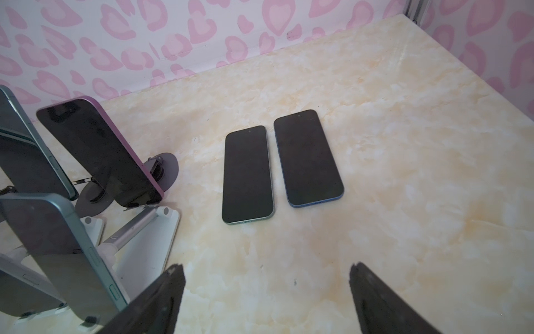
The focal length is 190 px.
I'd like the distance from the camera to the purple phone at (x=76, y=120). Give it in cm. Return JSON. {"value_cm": 20.2}
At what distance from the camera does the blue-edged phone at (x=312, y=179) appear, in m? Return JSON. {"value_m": 0.245}
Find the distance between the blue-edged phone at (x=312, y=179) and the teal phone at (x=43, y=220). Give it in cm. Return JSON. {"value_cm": 25.4}
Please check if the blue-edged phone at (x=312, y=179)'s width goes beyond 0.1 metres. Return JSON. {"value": false}
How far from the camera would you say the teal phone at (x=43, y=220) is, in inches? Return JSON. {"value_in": 5.6}
